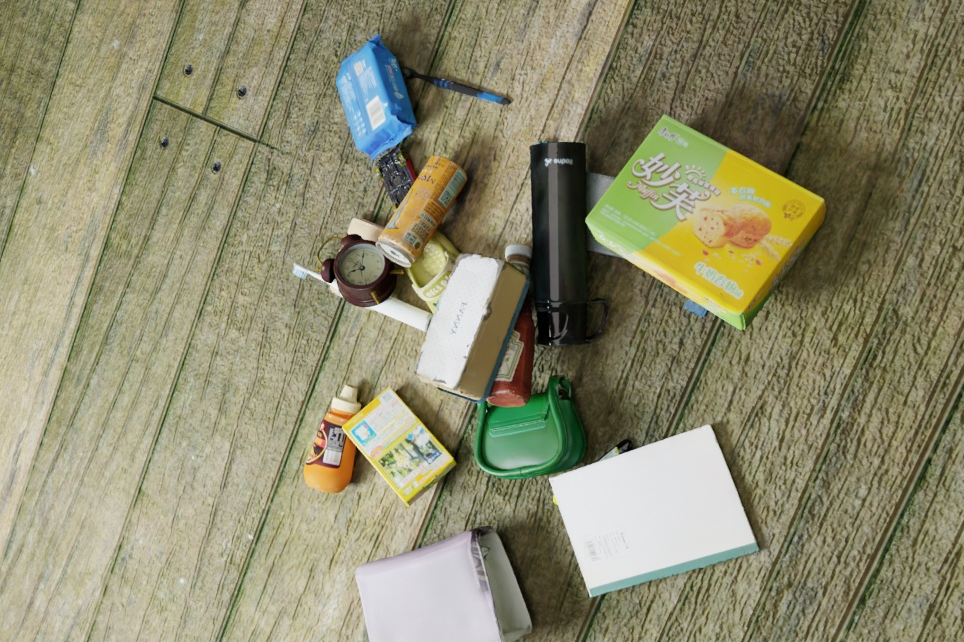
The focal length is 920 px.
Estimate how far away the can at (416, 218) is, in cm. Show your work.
Edge pixels: (454, 162), (389, 260)
Actual size parallel to the image plane ≈ 15.4 cm
Size in pixels = √((454 − 389)² + (260 − 162)²) = 118 px
Distance from the camera = focal length × actual size ÷ size in pixels = 920 × 15.4 ÷ 118 = 120.1 cm
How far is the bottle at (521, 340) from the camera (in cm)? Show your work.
Edge pixels: (527, 244), (507, 407)
Actual size parallel to the image plane ≈ 20.4 cm
Size in pixels = √((527 − 507)² + (407 − 244)²) = 164 px
Distance from the camera = focal length × actual size ÷ size in pixels = 920 × 20.4 ÷ 164 = 114.4 cm
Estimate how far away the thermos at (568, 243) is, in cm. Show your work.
Edge pixels: (556, 142), (574, 344)
Actual size parallel to the image plane ≈ 24.8 cm
Size in pixels = √((574 − 556)² + (344 − 142)²) = 203 px
Distance from the camera = focal length × actual size ÷ size in pixels = 920 × 24.8 ÷ 203 = 112.4 cm
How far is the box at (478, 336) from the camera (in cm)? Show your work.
Edge pixels: (497, 258), (446, 391)
Actual size parallel to the image plane ≈ 17.1 cm
Size in pixels = √((497 − 446)² + (391 − 258)²) = 142 px
Distance from the camera = focal length × actual size ÷ size in pixels = 920 × 17.1 ÷ 142 = 110.8 cm
